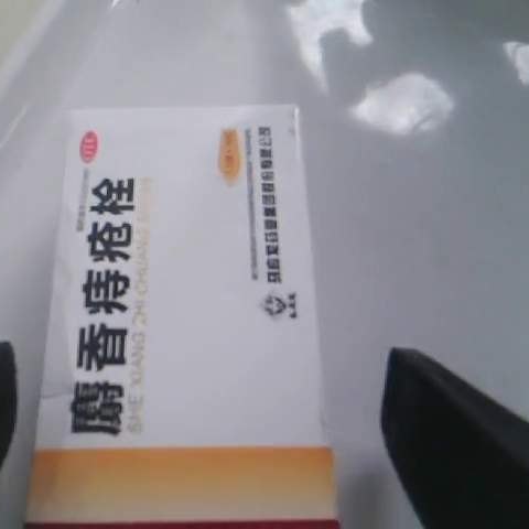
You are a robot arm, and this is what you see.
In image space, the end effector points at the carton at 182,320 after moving up.
